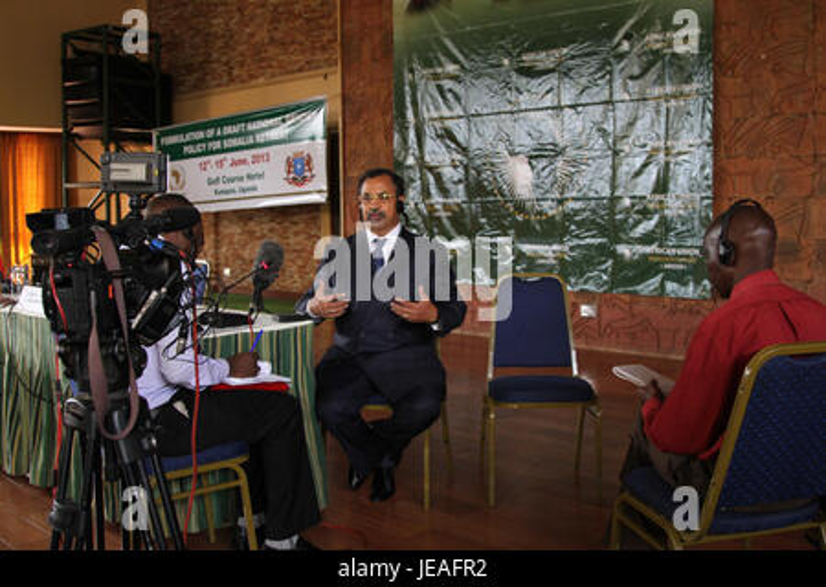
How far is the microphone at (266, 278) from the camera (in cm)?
197.2
